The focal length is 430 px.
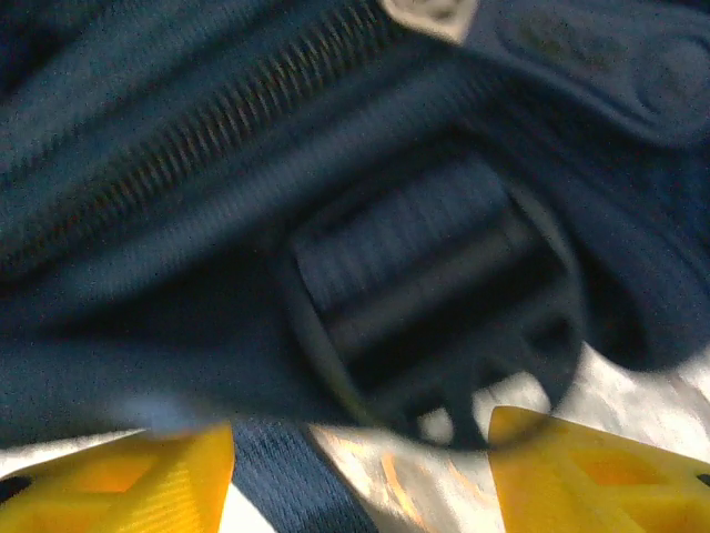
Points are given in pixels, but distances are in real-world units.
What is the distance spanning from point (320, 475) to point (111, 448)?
0.187 ft

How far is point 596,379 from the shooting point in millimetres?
108

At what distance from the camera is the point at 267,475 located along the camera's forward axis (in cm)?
11.4

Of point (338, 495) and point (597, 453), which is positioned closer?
point (597, 453)

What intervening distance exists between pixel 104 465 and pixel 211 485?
0.020m

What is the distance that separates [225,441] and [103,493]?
3.1 cm

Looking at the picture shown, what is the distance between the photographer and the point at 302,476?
0.374 ft

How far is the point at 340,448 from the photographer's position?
11.3cm

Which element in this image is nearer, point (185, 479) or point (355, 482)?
point (185, 479)

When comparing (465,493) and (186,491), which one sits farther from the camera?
(465,493)

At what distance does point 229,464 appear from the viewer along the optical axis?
0.093m

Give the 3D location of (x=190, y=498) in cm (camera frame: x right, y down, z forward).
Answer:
(-2.8, 3.9, 7.3)

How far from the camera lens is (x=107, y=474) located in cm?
7.2

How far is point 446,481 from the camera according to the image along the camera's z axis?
112 millimetres

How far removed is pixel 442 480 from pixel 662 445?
0.185 feet

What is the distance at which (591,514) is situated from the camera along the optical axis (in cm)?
5.6

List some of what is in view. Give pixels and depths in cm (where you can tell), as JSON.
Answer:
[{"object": "black buckle", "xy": [444, 311]}, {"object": "dark strap", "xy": [277, 478], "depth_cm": 11.4}]

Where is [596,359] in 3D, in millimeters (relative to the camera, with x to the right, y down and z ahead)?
(60, 23, 108)
